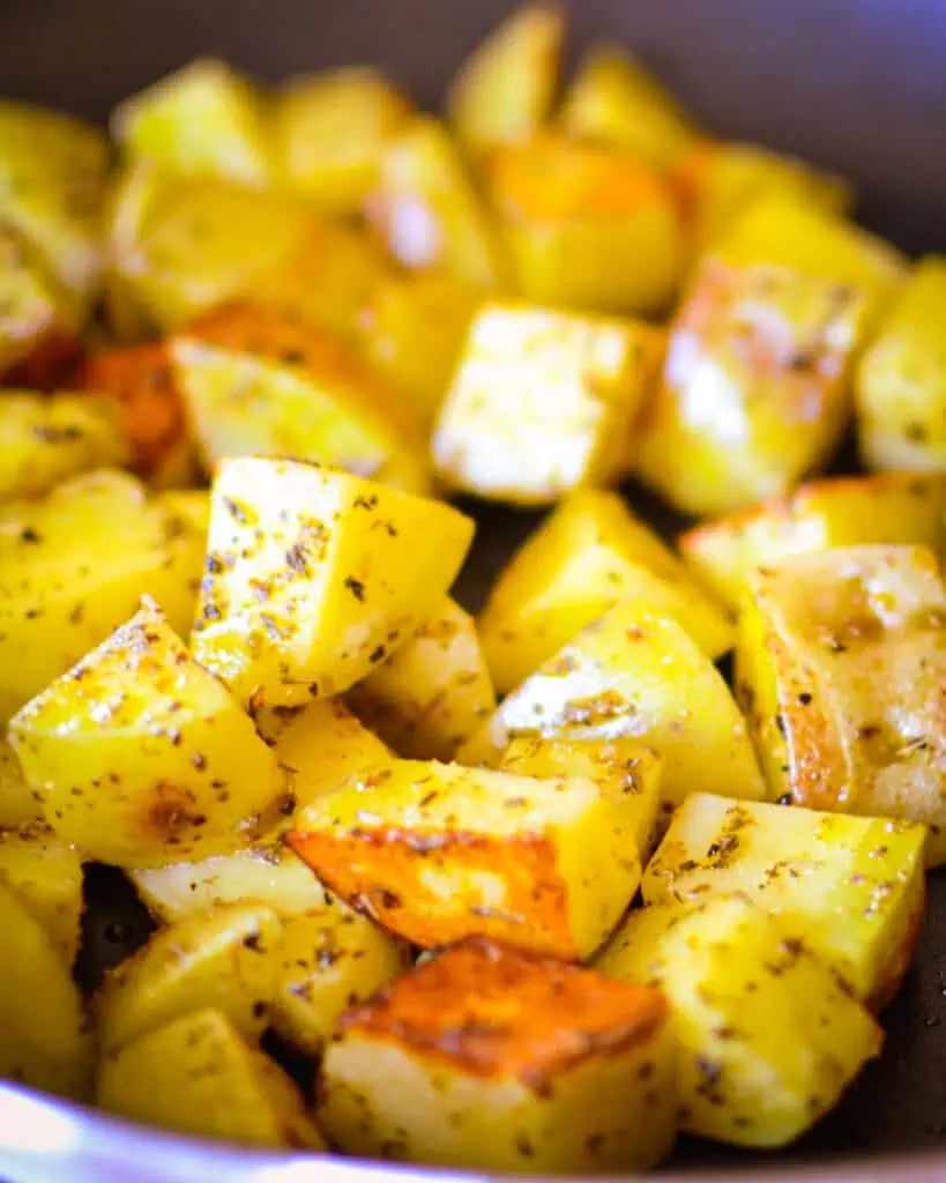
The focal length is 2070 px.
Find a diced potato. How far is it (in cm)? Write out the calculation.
Location: (503, 1069)
Endpoints: (321, 1069), (673, 1072)
Size in the image = sqrt((673 - 321)**2 + (1072 - 1069)**2) = 352 px
Physical size ~ 2.5 cm
Depth = focal length * physical size / size in the image = 2070 * 2.5 / 352 = 14.7 cm
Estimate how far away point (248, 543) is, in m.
0.177
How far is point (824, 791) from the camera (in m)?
0.175
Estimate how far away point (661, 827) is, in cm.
17.6
